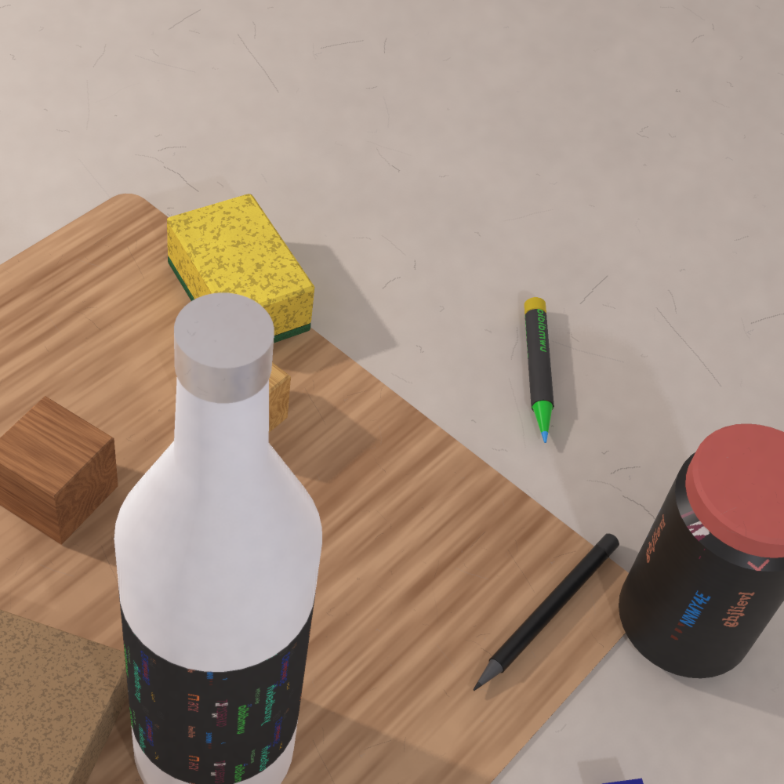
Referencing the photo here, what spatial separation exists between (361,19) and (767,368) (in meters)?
0.406

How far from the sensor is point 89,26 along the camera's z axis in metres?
0.959

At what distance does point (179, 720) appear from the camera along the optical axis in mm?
533

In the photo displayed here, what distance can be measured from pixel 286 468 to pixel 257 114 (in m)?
0.500

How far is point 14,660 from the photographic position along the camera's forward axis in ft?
2.033

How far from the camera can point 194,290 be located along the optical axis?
0.792 m

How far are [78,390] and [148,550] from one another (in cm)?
31.1

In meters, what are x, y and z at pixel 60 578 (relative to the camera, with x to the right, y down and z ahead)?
(-0.169, 0.095, 0.681)

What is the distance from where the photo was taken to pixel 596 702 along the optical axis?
0.674 m

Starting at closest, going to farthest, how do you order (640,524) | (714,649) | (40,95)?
(714,649) → (640,524) → (40,95)

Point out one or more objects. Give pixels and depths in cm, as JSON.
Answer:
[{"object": "block", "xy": [56, 469], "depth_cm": 66.7}, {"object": "bottle", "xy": [217, 567], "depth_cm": 45.6}]

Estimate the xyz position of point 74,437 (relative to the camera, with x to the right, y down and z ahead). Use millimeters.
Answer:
(-162, 23, 680)

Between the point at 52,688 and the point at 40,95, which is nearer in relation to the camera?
the point at 52,688

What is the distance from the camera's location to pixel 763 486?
1.972 feet

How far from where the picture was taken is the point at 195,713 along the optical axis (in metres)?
0.525

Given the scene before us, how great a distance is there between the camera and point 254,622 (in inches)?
18.64

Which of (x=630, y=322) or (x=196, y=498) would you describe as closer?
(x=196, y=498)

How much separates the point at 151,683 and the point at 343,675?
0.534 ft
